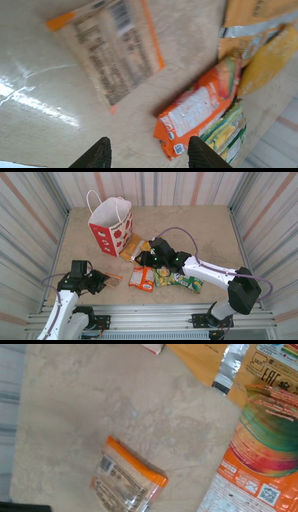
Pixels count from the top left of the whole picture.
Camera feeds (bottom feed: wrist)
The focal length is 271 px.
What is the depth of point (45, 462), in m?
0.469
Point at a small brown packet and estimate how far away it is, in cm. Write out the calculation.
Pixel: (128, 489)
Endpoints: (104, 507), (141, 456)
Size in pixels = sqrt((141 - 104)**2 + (507 - 456)**2) = 63 px
Physical size ~ 7.4 cm
Depth = focal length * physical size / size in pixels = 271 * 7.4 / 63 = 31.8 cm
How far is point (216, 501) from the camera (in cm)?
21.7
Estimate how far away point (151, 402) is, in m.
0.303
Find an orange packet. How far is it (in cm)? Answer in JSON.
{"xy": [281, 483], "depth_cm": 18.0}
